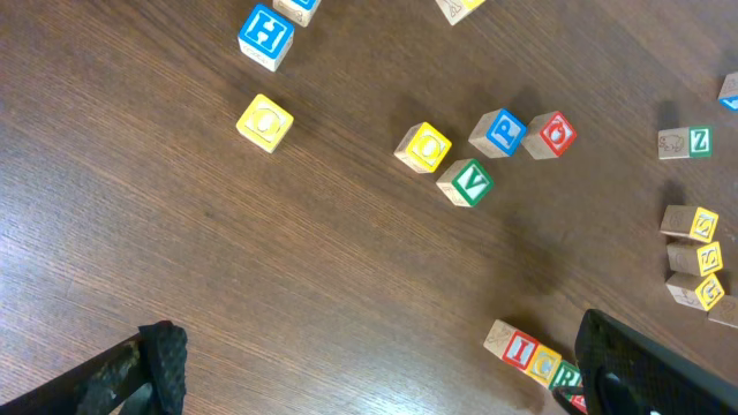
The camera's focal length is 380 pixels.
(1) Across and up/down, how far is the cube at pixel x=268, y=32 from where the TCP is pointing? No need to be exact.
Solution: 7 cm to the left, 7 cm up
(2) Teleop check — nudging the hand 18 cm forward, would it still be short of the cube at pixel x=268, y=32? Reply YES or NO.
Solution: YES
